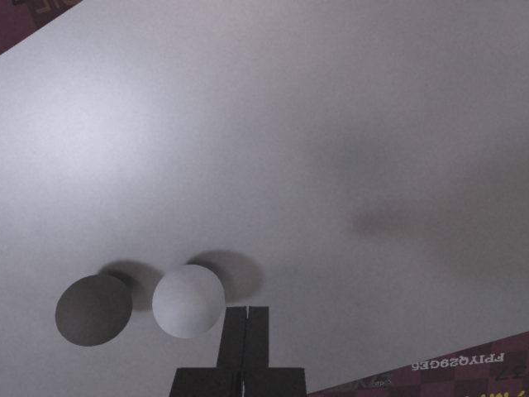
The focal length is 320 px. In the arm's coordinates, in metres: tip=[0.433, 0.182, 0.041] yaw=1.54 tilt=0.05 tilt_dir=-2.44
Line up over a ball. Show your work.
Ball: pixel (188, 301)
Spot straight below the gripper: (259, 233)
Error right in the picture ≈ -0.034 m
Error up in the picture ≈ -0.020 m
Picture right, in the arm's axes = (cos(yaw), sin(yaw)) = (cos(1.54), sin(1.54)) = (0.031, 1.000)
Picture up, in the arm's axes = (-sin(yaw), cos(yaw)) = (-1.000, 0.031)
Move = error right * picture right + error up * picture up = -0.034 * (0.031, 1.000) + (-0.020) * (-1.000, 0.031) = (0.019, -0.035) m
Goal = tip + move = (0.433, 0.182) + (0.019, -0.035) = (0.452, 0.147) m
Length of the move = sqrt(0.019^2 + (-0.035)^2) = 0.040 m
Lined up already (within 0.02 m)? 0.040 >= 0.02, so no
